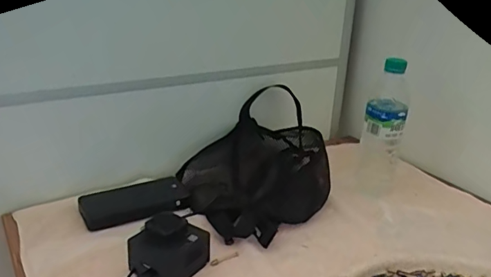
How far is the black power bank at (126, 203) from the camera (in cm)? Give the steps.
Opposite edges: (80, 215), (186, 191)
Real size ~ 16.4 cm
Size in pixels = sqrt((186 - 80)**2 + (215 - 191)**2) = 109 px
Focal length ~ 450 px
Distance from the camera = focal length * real size / size in pixels = 450 * 16.4 / 109 = 67.7 cm
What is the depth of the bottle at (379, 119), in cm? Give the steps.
Opposite edges: (397, 57), (369, 195)
Real size ~ 22.4 cm
Size in pixels = sqrt((397 - 369)**2 + (195 - 57)**2) = 141 px
Distance from the camera = focal length * real size / size in pixels = 450 * 22.4 / 141 = 71.5 cm
